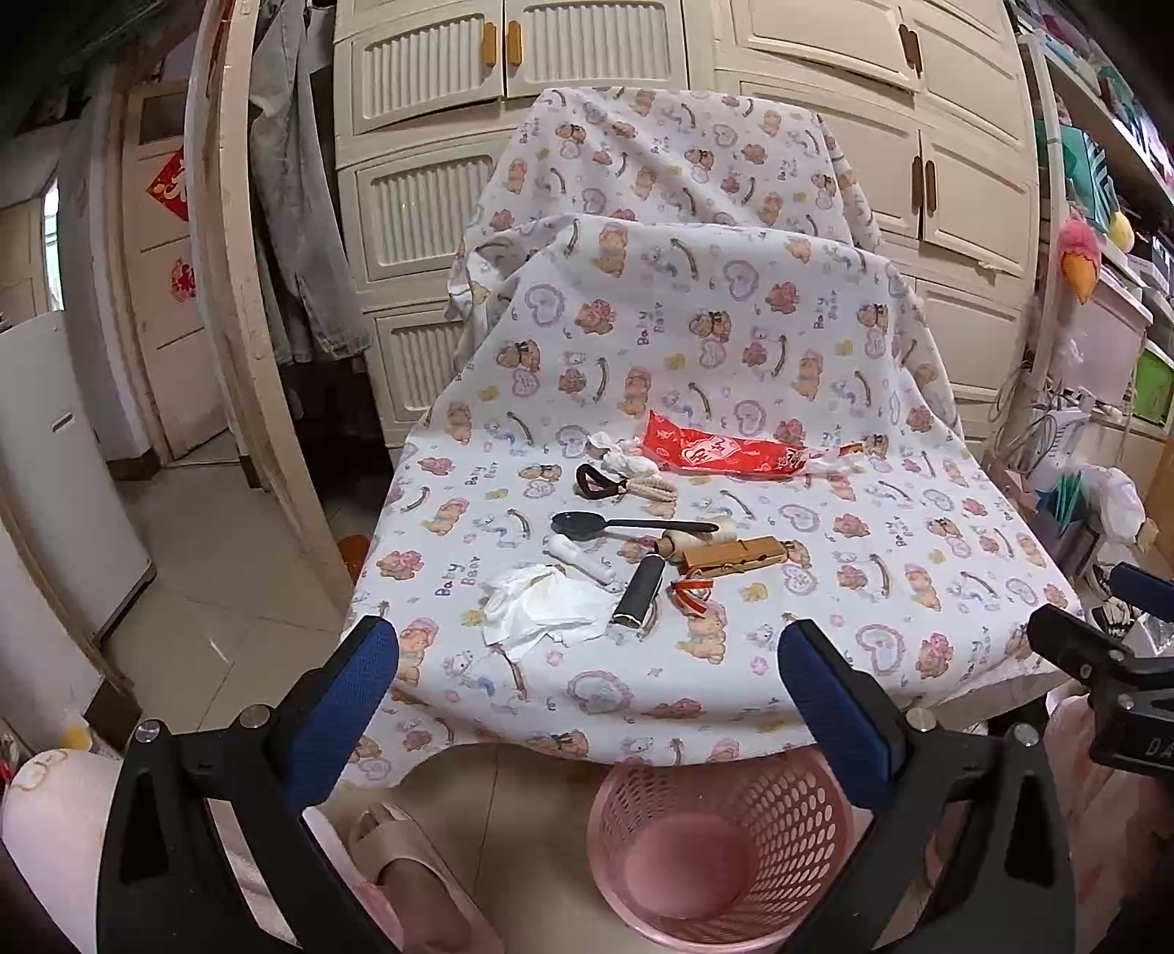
Query: Which half of the photo, left or right, would you crop off to get rid of the part of the bear-print cloth seen at (768, 332)?
Result: right
Query: Moving the bear-print cloth seen at (768, 332) which way, right or left, would make it less off-centre in the picture?
Result: left
